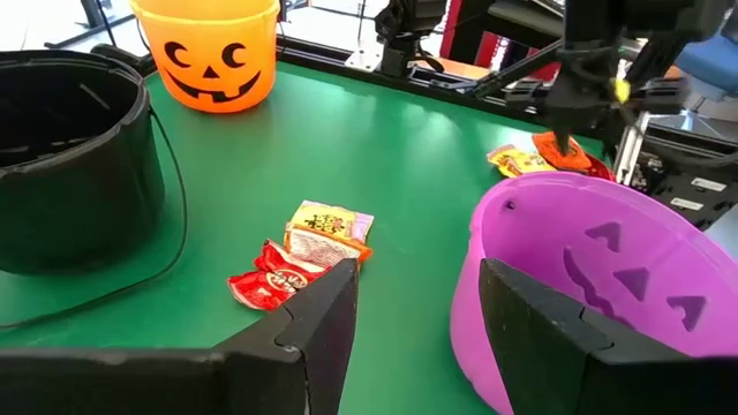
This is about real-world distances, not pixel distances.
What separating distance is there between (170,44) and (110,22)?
9.583 ft

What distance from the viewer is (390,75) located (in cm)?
63.0

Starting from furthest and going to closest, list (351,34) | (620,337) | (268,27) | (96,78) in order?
1. (351,34)
2. (268,27)
3. (96,78)
4. (620,337)

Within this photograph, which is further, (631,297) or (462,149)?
(462,149)

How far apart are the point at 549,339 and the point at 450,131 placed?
0.516 metres

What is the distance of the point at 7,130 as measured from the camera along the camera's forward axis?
338 millimetres

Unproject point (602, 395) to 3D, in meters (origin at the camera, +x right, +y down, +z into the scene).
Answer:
(0.034, 0.027, 0.055)

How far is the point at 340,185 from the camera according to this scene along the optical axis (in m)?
0.449

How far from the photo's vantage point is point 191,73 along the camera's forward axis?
1.497 ft

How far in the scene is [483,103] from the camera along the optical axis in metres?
0.608

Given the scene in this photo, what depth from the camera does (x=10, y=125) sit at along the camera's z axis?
0.338 m

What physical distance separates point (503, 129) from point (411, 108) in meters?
0.147

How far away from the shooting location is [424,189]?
460 millimetres

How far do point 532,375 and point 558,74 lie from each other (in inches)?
16.77

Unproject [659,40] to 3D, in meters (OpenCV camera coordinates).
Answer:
(0.377, -0.224, 0.485)

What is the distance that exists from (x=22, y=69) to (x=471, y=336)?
0.436 metres

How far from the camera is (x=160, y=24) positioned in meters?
0.414

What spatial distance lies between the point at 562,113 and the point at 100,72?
457 millimetres

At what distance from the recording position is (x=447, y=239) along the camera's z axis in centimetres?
40.7

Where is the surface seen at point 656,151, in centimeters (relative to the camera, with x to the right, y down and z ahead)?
(45.0, -9.4, 58.4)

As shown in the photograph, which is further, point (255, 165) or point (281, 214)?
point (255, 165)

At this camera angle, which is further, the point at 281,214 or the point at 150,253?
the point at 281,214

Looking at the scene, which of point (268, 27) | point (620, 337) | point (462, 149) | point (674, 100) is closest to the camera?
point (620, 337)
